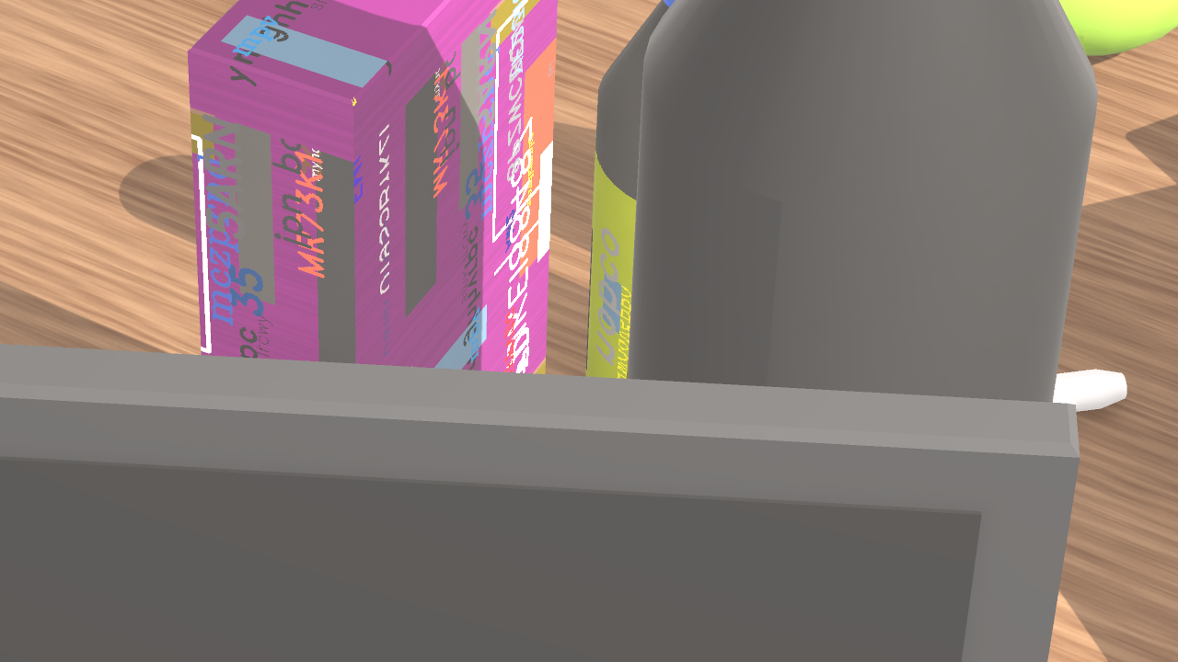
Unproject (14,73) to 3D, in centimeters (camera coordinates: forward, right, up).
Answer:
(110.0, -17.0, 7.6)

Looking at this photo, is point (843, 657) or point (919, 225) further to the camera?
point (919, 225)

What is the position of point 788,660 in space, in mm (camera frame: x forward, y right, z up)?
(389, 21, -35)

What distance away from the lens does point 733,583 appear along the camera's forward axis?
383 mm

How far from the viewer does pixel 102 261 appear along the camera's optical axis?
1034 millimetres

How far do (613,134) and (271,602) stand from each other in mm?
532

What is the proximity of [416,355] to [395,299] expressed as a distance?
0.085 ft

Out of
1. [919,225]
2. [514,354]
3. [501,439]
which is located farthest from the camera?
[514,354]

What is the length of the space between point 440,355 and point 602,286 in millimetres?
95

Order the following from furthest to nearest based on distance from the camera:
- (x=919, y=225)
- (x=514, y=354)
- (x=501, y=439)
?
(x=514, y=354) > (x=919, y=225) > (x=501, y=439)

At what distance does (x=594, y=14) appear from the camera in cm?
113.3

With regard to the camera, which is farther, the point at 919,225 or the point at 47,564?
the point at 919,225

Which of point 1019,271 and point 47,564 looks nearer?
point 47,564

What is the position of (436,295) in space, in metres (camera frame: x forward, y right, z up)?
(0.847, -0.035, 0.008)

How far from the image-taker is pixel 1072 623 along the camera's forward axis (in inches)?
36.90

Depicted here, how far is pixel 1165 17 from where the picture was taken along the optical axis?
1.095 metres

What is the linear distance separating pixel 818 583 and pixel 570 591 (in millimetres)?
26

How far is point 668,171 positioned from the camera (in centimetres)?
70.8

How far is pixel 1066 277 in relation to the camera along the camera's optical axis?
0.729 m

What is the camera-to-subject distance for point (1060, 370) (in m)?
1.012

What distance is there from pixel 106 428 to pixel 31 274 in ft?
2.181

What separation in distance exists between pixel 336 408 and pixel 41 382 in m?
0.030

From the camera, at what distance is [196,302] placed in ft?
3.353
